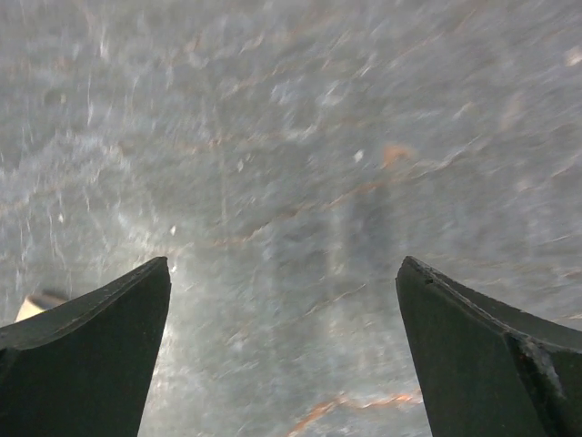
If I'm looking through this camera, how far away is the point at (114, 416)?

100 mm

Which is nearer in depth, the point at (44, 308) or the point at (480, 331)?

the point at (480, 331)

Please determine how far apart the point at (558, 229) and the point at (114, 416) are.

255 mm

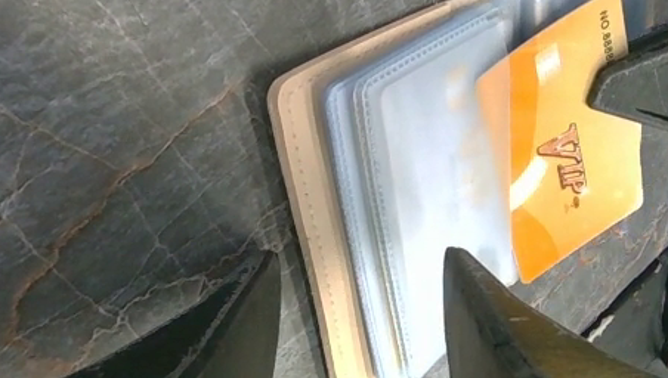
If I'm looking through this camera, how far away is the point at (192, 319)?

102 mm

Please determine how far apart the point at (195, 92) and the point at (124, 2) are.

22 mm

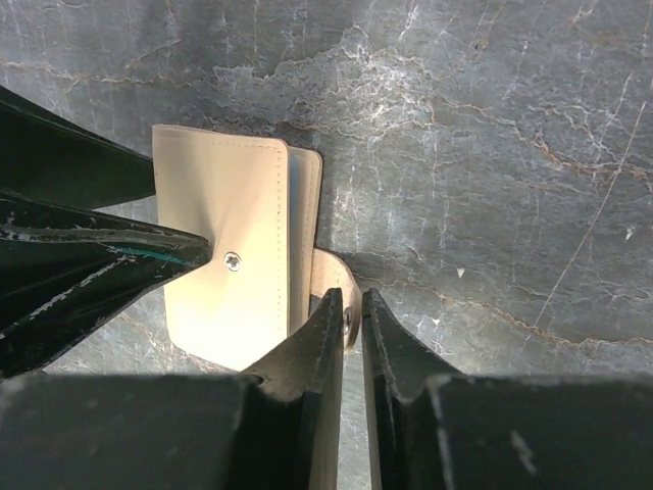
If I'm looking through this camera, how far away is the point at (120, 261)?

160 mm

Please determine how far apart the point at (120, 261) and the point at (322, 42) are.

108 mm

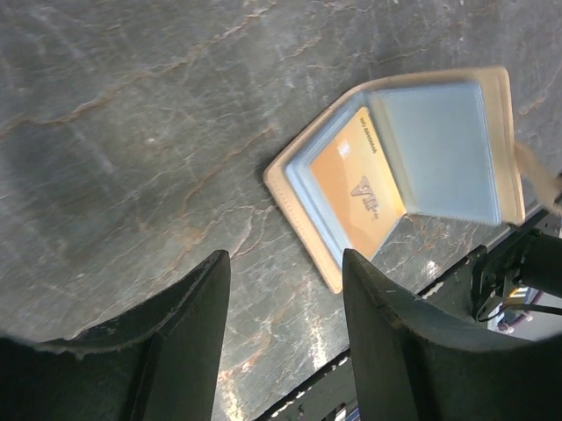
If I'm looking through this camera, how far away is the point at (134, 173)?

160 mm

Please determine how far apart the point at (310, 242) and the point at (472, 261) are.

228 mm

